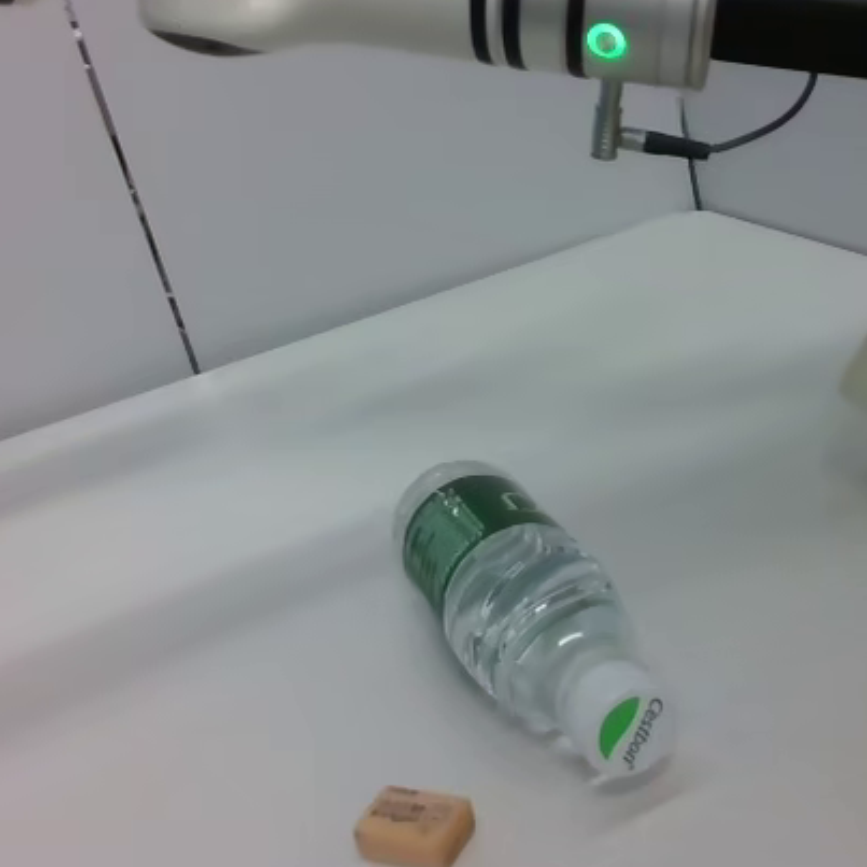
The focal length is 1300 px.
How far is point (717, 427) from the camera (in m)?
0.66
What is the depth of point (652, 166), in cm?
100.5
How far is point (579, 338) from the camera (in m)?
0.81
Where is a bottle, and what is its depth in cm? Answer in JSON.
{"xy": [526, 612], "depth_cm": 44.3}
